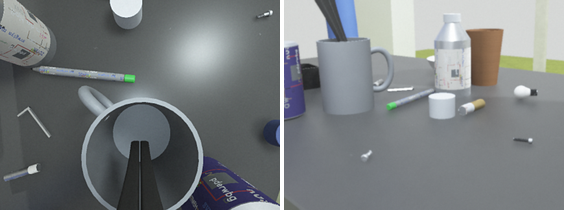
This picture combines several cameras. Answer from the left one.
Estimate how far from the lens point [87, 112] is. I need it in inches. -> 8.5 in
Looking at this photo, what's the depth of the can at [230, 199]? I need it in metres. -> 0.117 m
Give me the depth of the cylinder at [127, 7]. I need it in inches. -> 7.4 in
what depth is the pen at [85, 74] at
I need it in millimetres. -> 207 mm
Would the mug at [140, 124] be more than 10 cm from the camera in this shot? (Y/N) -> Y
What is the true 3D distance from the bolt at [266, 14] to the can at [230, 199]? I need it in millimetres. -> 232 mm
